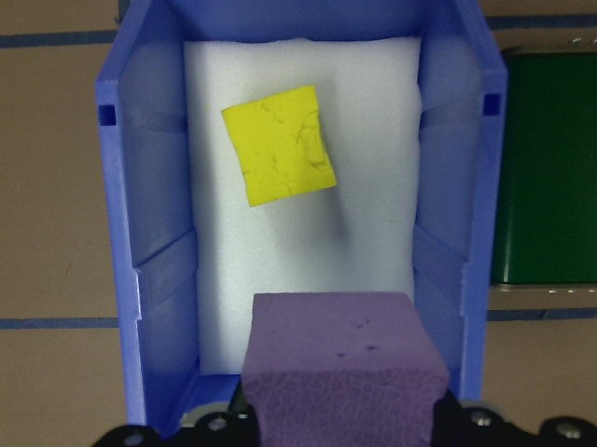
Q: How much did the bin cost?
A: I can't tell what the bin cost from a photo.
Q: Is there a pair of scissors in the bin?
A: No, there isn't.
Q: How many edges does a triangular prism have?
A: A triangular prism has nine edges.
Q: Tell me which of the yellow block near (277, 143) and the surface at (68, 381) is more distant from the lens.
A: surface at (68, 381)
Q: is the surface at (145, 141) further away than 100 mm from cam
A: yes
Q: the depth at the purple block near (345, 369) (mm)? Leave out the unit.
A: 114
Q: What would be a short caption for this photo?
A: Two foam-like blocks and a blue bin
